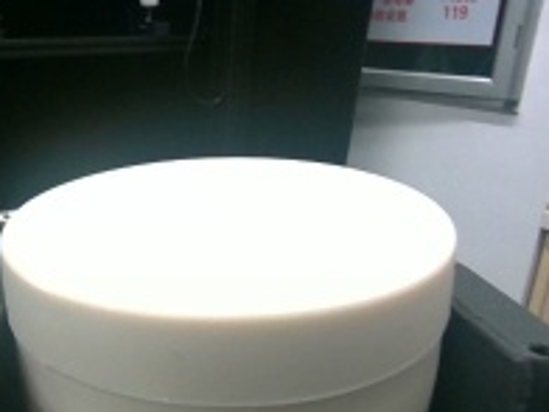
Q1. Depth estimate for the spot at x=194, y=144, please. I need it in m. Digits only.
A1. 1.61

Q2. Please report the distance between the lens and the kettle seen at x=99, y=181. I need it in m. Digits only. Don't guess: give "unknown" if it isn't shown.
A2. unknown

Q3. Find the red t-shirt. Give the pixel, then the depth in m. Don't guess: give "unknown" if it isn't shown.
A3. unknown

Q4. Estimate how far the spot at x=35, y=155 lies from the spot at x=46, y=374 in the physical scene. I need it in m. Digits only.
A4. 1.34

